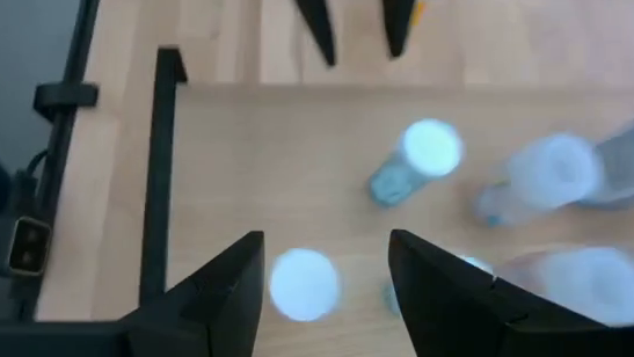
Considering only the image's vertical axis, to reach the small white-capped bottle seen at [425, 157], which way does the white round cap seen at [305, 278] need to move?
Options: down | up

up

I need the small white-capped bottle seen at [425, 157] at the white round cap seen at [305, 278]. Do I move it left or right in the picture?
Options: left | right

left

fingertips past the small white-capped bottle seen at [425, 157] after moving the gripper 1 inch forward?
Options: Yes | No

No

